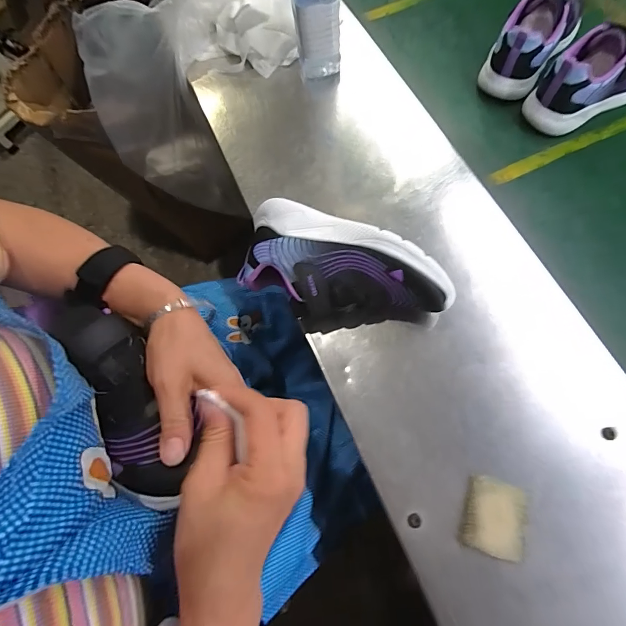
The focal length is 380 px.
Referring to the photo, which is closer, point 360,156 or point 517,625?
point 517,625

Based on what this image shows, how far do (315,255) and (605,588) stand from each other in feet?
1.22

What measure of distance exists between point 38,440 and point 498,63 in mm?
624

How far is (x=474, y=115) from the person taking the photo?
1.692ft

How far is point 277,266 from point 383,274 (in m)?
0.10

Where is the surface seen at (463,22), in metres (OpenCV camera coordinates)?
(0.230, -0.445, 0.541)

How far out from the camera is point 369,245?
34.4 cm

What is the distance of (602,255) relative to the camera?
435 millimetres

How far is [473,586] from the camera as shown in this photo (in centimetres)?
33.6

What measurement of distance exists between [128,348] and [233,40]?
0.49 m

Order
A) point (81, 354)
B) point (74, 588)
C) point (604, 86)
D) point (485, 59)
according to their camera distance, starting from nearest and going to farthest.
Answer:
1. point (74, 588)
2. point (81, 354)
3. point (604, 86)
4. point (485, 59)

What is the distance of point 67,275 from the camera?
29.4cm

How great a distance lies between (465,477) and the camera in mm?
358

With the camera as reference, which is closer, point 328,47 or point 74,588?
point 74,588

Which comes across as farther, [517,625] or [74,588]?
[517,625]

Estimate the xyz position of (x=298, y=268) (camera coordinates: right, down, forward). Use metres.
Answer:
(-0.013, -0.044, 0.356)

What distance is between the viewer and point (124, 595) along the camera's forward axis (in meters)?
0.23

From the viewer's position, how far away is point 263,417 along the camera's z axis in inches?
9.19

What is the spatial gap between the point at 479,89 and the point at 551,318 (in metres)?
0.35

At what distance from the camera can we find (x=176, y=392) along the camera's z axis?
263 millimetres

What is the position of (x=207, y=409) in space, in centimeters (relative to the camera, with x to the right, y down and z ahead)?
(-6.7, 6.0, 25.0)

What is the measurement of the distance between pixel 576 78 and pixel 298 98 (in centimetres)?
34.6

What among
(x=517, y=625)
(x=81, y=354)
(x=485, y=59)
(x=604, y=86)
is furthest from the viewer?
(x=485, y=59)
